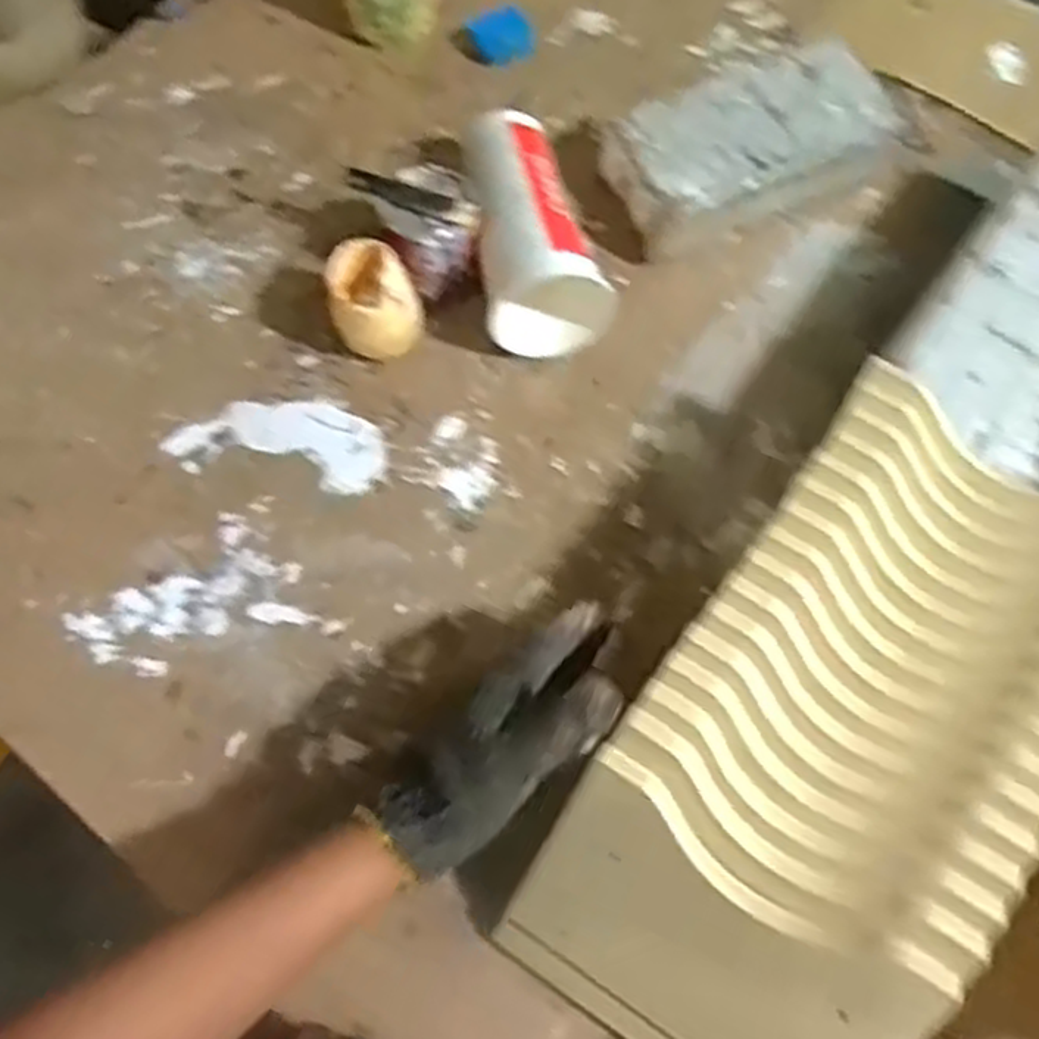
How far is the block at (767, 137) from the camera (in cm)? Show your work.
Opposite edges: (616, 195), (884, 90)
Real size ≈ 21.6 cm
Size in the image = √((884 − 616)² + (195 − 90)²) = 288 px
Focal length ≈ 1040 px
Depth = focal length × real size ÷ size in the image = 1040 × 21.6 ÷ 288 = 78.0 cm
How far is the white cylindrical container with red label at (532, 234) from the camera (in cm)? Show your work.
Opposite edges: (524, 112), (556, 358)
Real size ≈ 17.3 cm
Size in the image = √((556 − 524)² + (358 − 112)²) = 248 px
Depth = focal length × real size ÷ size in the image = 1040 × 17.3 ÷ 248 = 72.5 cm
